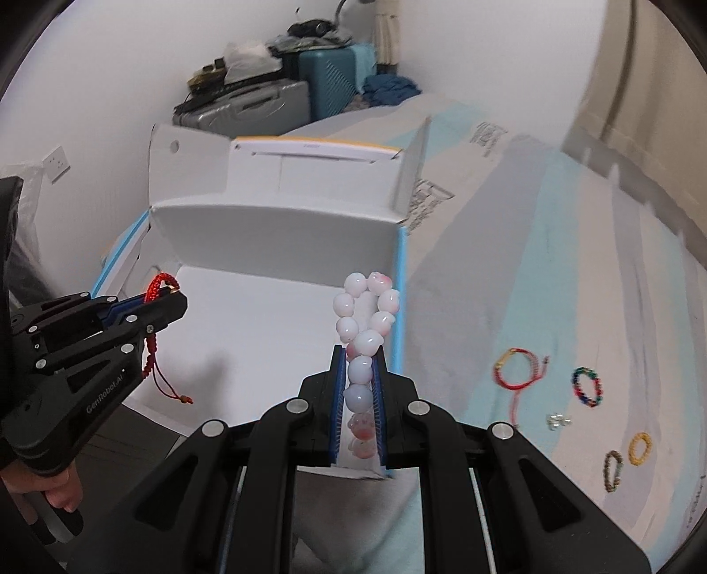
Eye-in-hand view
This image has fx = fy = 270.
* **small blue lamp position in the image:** not visible
